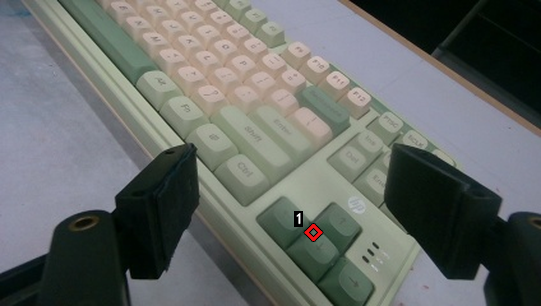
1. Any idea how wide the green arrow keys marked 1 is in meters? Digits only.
0.017
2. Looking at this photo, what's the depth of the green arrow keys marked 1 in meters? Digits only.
0.122
